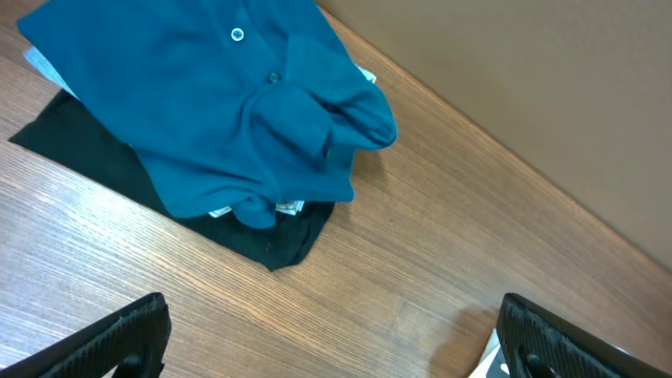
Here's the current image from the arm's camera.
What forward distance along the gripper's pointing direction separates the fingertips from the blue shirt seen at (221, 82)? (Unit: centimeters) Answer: 22.6 cm.
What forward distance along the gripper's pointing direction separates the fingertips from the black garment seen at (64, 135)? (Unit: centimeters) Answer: 23.8 cm.
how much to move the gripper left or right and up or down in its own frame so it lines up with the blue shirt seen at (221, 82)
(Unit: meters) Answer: Left 0.097 m, then up 0.028 m.
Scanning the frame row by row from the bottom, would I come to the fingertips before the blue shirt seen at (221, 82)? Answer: Yes.
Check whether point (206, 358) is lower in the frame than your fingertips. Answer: Yes.
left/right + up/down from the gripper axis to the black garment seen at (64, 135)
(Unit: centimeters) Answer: Left 25.8 cm, then down 2.3 cm.
